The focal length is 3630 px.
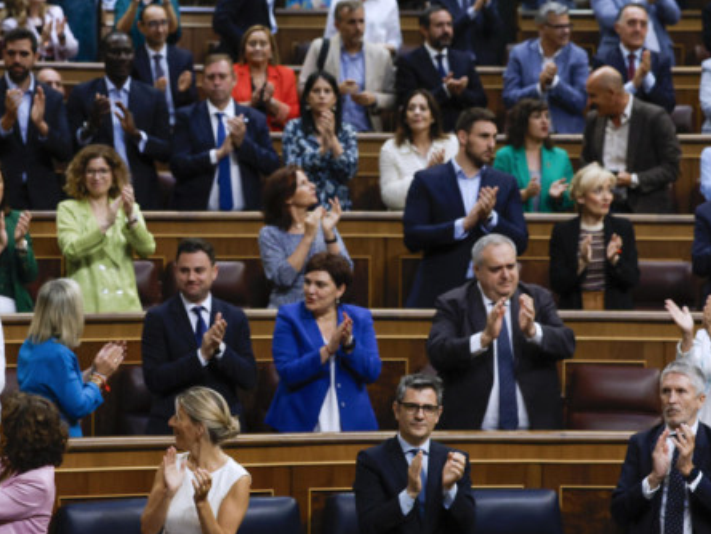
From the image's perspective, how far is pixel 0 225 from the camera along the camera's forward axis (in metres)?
13.1

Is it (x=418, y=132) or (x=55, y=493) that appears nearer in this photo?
(x=55, y=493)

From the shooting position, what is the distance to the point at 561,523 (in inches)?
436

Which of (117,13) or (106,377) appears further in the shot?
(117,13)

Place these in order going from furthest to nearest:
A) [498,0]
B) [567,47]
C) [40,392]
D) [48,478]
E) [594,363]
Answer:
[498,0]
[567,47]
[594,363]
[40,392]
[48,478]

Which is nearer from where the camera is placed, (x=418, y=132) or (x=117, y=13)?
(x=418, y=132)

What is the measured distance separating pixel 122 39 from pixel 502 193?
2.45 meters

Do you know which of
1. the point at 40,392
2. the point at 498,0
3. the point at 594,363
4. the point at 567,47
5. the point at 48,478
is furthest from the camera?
the point at 498,0

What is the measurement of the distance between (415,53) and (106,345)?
521 cm

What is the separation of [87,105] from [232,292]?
5.59 feet

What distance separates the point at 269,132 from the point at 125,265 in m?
2.23

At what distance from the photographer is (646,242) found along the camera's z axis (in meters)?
14.8

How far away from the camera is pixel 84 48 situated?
62.5 ft

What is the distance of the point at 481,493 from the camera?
1092 centimetres

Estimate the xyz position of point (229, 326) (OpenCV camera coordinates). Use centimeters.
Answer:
(-41, 19, 1171)

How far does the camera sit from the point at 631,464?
34.5 feet

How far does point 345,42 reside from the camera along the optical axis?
16.7 m

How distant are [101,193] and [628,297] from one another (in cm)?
202

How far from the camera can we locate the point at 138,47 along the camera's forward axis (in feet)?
56.3

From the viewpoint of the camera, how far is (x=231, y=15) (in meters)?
18.0

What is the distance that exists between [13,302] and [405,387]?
3.37m

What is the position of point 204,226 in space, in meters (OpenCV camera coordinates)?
(-0.60, -0.16, 14.47)

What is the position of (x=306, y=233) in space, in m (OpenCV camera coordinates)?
(-0.17, -0.12, 12.94)
